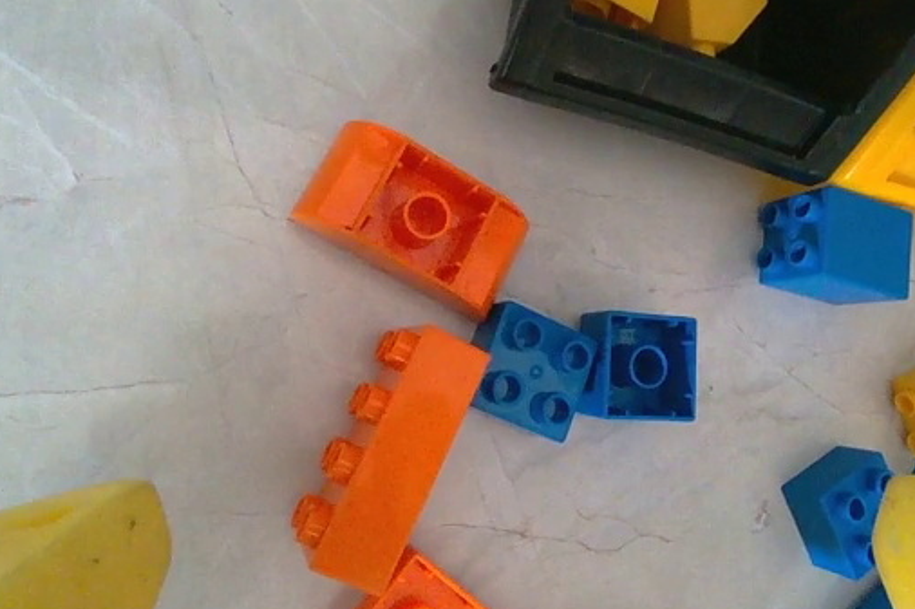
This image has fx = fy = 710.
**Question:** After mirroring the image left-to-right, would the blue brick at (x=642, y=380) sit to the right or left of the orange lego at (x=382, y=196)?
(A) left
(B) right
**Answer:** (A)

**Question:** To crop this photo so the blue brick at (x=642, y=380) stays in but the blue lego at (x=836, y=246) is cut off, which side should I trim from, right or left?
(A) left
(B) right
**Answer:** (B)

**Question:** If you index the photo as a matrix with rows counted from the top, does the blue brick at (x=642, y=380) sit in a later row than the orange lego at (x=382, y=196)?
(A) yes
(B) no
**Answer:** (A)

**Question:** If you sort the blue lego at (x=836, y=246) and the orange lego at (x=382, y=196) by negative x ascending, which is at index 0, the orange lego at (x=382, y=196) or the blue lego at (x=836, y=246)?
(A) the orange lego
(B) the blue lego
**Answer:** (B)

